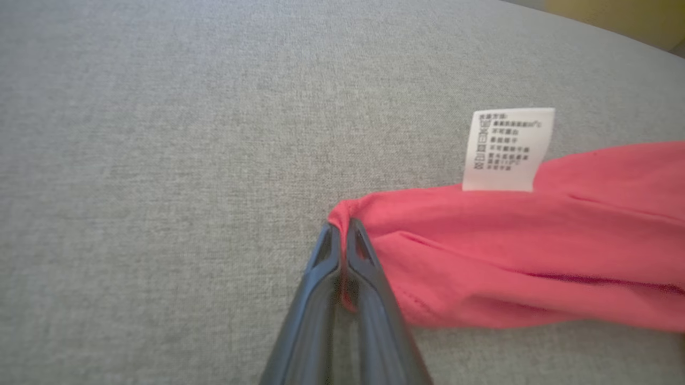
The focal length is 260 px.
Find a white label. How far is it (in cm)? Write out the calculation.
Position in the image: (510, 135)
Opposite edges: (508, 190), (509, 109)
Span in the image = √((509 - 508)² + (190 - 109)²) = 81 px
Real span ≈ 3.1 cm
Depth = focal length × real span / span in the image = 260 × 3.1 / 81 = 10.0 cm
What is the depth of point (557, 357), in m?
0.098
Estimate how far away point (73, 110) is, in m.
0.107
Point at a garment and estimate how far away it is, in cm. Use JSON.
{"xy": [564, 252], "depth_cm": 10.3}
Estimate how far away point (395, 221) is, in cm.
10.3
